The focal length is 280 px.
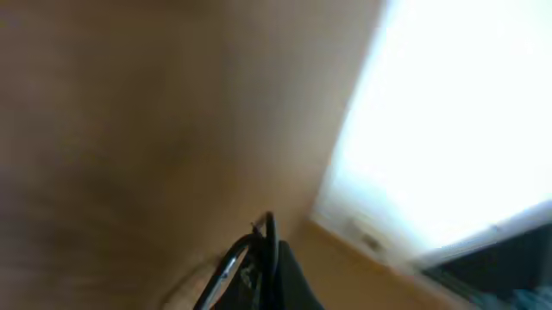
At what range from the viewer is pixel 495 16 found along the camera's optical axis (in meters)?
0.318

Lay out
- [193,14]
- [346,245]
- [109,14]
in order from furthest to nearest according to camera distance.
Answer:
[346,245], [193,14], [109,14]

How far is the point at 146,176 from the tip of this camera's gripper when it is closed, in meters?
0.063

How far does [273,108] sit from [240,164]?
45 mm

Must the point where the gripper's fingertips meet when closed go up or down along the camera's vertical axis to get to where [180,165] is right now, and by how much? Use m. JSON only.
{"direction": "up", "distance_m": 0.029}

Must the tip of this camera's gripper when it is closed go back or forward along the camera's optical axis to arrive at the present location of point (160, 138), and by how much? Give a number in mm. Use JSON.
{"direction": "forward", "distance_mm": 19}

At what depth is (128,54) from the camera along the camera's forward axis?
0.084 m

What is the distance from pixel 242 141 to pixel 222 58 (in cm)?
6.9

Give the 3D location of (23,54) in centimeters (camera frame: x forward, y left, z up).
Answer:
(6.2, 5.7, 2.3)

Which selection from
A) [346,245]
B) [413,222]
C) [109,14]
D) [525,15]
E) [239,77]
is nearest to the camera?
[109,14]

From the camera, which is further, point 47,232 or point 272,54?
point 272,54

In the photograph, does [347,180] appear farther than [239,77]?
Yes

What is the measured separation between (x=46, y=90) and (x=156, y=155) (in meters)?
0.050

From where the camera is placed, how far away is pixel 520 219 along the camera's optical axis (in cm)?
52.2

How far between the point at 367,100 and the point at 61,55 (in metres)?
0.507

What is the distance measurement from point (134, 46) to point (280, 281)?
0.257 feet

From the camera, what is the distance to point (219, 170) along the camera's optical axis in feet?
0.570

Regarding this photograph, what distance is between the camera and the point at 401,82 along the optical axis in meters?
0.451

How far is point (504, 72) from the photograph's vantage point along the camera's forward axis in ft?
1.161

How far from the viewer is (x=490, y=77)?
36.8 cm

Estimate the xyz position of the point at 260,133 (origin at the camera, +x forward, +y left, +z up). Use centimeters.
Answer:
(20.1, 1.1, 1.6)

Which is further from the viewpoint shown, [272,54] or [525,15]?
[525,15]

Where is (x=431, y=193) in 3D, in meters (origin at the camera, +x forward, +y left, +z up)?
(0.605, -0.337, -0.082)

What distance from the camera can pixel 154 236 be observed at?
0.483 ft

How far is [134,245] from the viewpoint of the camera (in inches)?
5.36

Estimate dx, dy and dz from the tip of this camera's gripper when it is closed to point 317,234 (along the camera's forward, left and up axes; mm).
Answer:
(1001, -163, -276)
